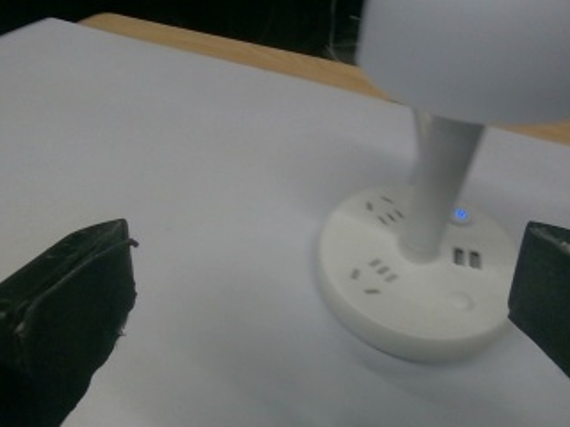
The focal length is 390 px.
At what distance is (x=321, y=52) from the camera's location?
6.076 feet

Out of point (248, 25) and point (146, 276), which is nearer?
point (146, 276)

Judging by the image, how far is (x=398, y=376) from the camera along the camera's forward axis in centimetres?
20.7

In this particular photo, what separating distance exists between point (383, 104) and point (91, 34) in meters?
0.436

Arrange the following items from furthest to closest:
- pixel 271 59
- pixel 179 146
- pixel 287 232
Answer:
pixel 271 59, pixel 179 146, pixel 287 232

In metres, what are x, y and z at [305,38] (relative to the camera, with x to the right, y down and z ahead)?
(0.092, -0.788, 1.735)

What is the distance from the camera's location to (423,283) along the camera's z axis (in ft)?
0.694

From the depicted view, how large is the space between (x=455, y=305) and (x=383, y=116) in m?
0.232

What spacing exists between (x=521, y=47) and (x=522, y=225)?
8.00 inches

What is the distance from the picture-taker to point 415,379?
0.205 metres

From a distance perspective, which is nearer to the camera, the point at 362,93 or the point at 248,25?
the point at 362,93

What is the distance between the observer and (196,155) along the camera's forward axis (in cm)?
34.7

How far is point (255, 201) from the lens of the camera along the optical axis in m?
0.304

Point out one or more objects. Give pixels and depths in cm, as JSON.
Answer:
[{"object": "lamp", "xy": [439, 267], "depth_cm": 21.9}]

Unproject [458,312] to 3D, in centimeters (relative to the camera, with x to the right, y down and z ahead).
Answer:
(8.9, 5.1, 20.0)

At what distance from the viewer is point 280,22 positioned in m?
1.592

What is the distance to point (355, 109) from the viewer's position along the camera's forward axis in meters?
0.393

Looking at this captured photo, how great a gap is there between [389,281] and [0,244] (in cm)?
27.3
